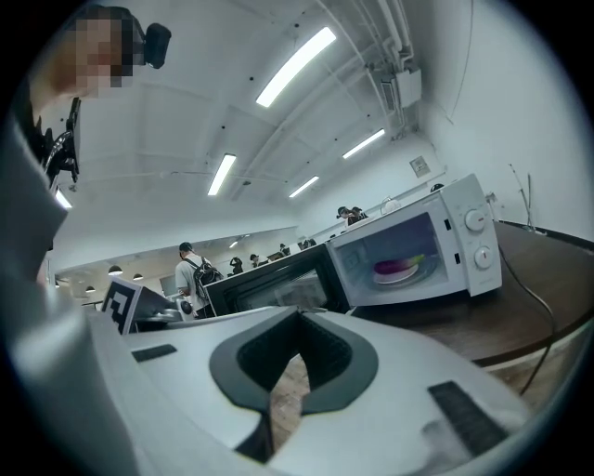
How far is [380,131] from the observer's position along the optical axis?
251.3 centimetres

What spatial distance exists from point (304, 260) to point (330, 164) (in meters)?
4.51

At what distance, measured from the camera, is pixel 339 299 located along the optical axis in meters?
0.40

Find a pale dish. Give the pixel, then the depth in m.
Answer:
(401, 277), 0.349 m

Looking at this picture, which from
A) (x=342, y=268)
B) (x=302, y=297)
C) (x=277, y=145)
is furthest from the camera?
(x=277, y=145)

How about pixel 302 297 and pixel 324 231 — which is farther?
pixel 324 231

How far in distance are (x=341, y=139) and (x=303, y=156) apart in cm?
109.4

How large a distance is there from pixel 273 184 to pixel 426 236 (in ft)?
14.17

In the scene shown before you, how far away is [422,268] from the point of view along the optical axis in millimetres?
330

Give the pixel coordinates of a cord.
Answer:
(540, 301)

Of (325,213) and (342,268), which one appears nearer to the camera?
(342,268)

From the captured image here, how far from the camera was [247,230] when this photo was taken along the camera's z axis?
4377 millimetres

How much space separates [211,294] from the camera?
0.24 metres

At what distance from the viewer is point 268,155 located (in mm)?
2982

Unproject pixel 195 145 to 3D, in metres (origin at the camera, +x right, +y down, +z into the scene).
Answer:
(-2.061, -1.811, 2.131)

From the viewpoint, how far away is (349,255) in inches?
20.72

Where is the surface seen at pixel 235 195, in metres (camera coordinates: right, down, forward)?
(-1.958, -1.252, 4.027)

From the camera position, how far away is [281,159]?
10.922 feet

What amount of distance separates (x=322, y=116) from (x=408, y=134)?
9.116 feet
